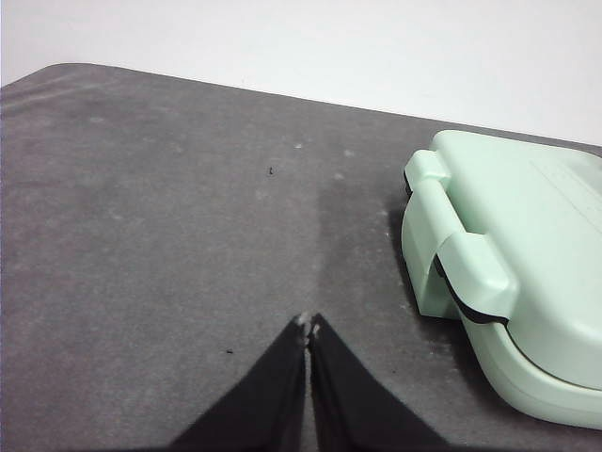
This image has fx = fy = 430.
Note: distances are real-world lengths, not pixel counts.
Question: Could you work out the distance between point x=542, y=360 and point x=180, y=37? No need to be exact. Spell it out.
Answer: Sixty-four centimetres

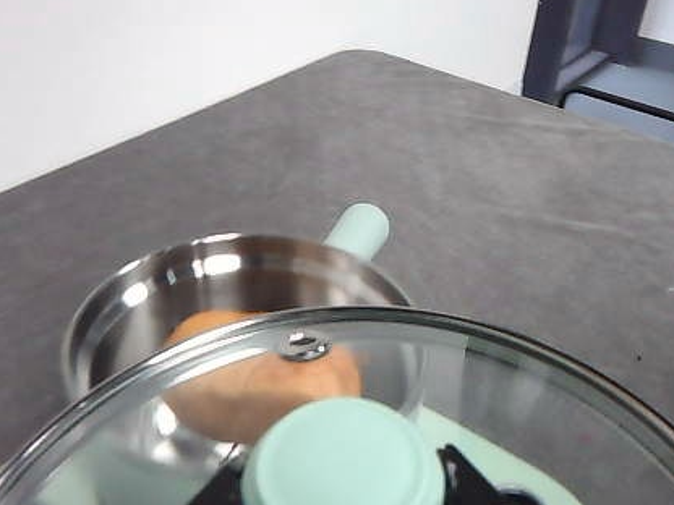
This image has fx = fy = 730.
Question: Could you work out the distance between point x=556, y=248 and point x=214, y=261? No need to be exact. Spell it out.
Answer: Thirty-seven centimetres

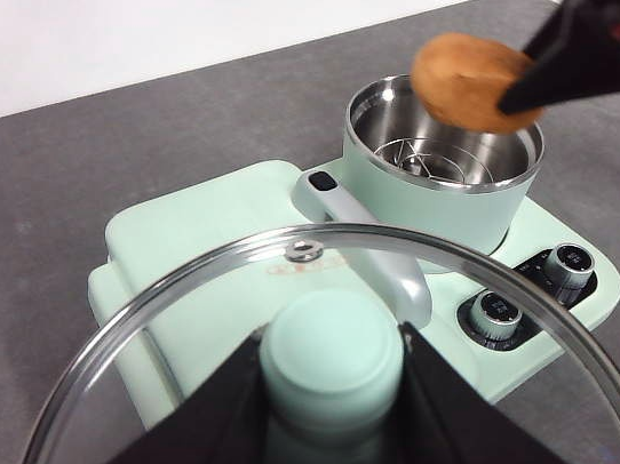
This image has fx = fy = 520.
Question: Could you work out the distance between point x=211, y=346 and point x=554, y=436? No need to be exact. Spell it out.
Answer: Twenty-six centimetres

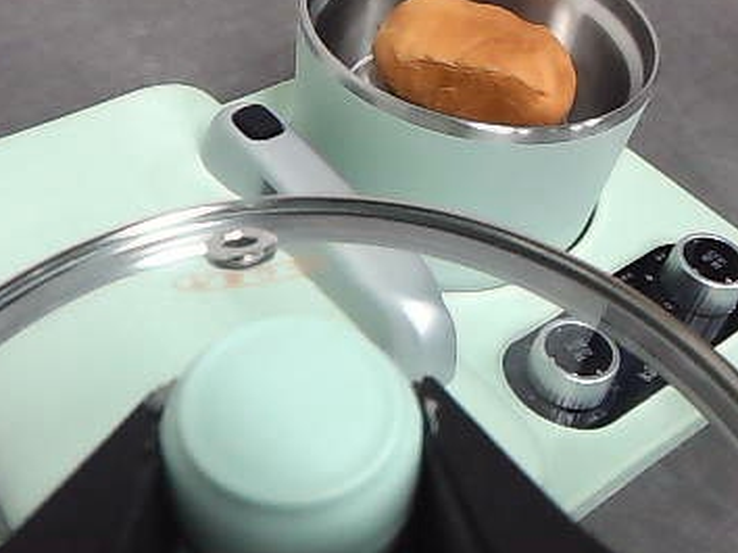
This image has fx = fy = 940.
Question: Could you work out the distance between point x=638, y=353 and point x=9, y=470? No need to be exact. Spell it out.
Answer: Twenty-one centimetres

